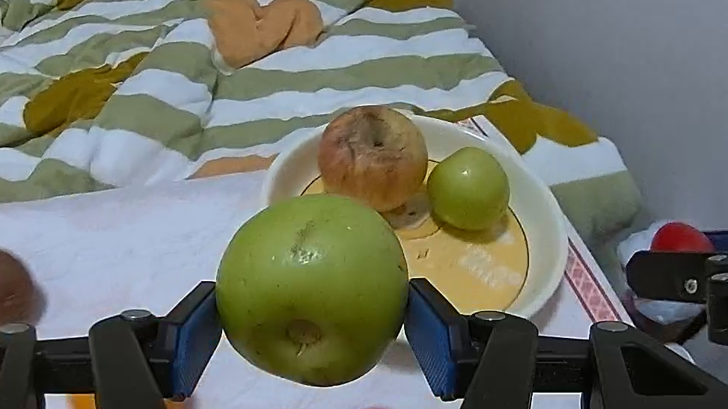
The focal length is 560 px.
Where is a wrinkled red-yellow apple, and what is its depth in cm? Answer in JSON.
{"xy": [373, 154], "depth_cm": 34.6}
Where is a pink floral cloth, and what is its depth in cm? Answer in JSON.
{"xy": [138, 236], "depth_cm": 36.0}
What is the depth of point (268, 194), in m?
0.350
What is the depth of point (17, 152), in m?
0.688
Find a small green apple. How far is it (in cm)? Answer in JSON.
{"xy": [466, 186], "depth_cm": 35.2}
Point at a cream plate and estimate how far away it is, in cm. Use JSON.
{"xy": [545, 244], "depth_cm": 34.9}
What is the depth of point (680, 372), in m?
0.077
